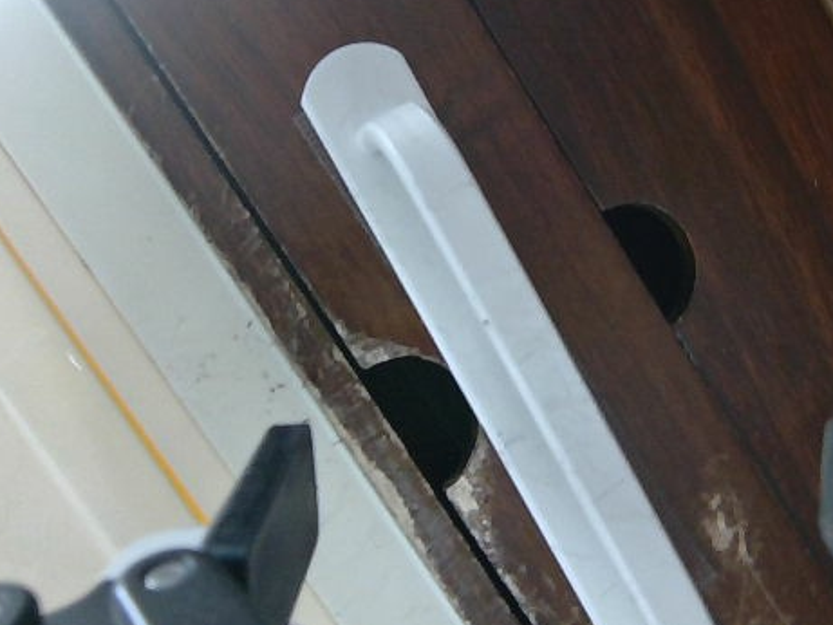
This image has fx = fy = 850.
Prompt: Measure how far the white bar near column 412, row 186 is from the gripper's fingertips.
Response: 6.4 centimetres

